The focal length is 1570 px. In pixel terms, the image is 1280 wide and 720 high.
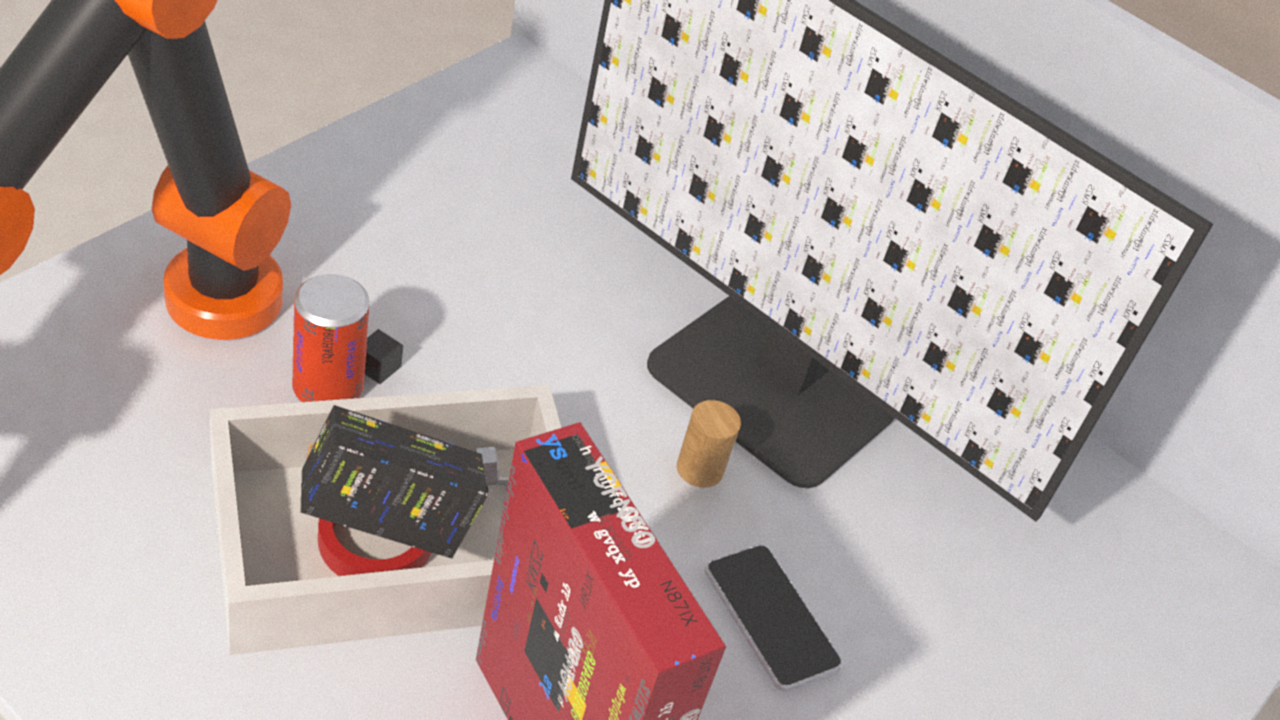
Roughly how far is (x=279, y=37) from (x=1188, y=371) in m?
1.996

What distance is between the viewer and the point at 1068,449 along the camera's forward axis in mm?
1357

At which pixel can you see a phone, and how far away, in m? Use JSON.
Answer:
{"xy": [773, 617], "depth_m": 1.385}

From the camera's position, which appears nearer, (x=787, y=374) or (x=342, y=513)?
(x=342, y=513)

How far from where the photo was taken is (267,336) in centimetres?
151.7

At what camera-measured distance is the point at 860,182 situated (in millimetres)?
1371

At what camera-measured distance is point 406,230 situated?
65.02 inches

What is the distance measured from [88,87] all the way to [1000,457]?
0.829 m

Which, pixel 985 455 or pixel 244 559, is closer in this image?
pixel 244 559

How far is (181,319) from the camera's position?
4.892 ft

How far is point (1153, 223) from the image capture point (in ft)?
3.918

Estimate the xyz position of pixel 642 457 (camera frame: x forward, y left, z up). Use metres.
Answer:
(1.495, -0.002, -0.093)

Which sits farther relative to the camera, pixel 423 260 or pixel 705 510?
pixel 423 260

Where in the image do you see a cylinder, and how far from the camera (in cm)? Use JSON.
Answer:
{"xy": [708, 443], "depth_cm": 143.7}

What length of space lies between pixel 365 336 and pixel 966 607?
0.602 m

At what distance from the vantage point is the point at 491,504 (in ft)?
4.666

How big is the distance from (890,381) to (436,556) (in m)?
0.447

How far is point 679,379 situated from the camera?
1.560 metres

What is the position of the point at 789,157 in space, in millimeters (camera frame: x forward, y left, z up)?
(1413, -134, 182)
